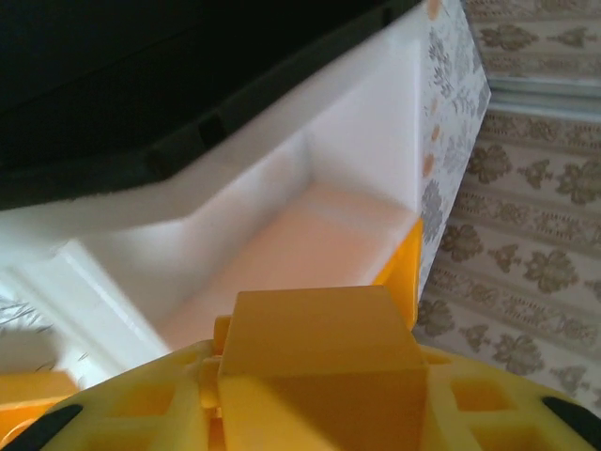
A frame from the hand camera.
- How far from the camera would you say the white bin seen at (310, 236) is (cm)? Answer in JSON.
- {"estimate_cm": 22.5}
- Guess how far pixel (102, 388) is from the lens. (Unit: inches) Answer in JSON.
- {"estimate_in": 2.7}
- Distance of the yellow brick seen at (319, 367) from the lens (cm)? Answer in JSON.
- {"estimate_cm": 6.4}
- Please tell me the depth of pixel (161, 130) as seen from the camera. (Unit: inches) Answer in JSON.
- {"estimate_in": 3.4}
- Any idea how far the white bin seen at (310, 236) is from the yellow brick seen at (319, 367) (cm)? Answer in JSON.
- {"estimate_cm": 16.3}
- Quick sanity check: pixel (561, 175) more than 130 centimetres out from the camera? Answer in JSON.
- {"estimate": false}
